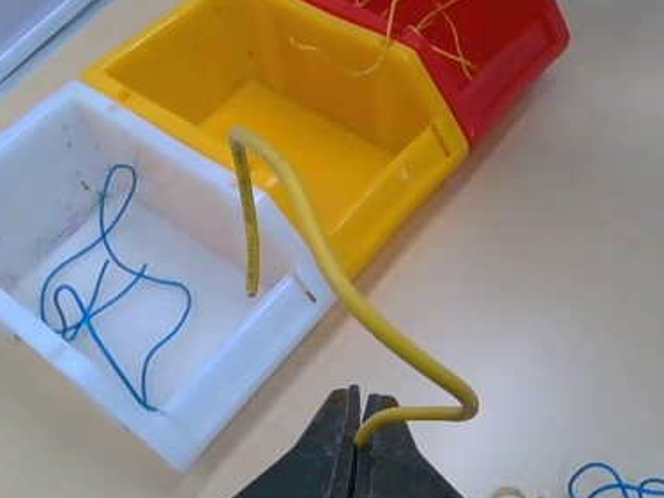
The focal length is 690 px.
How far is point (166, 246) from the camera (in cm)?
39.3
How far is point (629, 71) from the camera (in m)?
0.47
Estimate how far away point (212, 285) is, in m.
0.38
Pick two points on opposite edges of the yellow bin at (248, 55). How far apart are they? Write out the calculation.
Actual size ≈ 17.7 cm
Edges: (172, 10), (427, 195)
Size in the image = √((427 − 172)² + (195 − 10)²) = 315 px
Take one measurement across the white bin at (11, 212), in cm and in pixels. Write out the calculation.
Actual size ≈ 11.7 cm
Edges: (38, 350), (199, 155)
Size in the image = √((199 − 38)² + (350 − 155)²) = 253 px
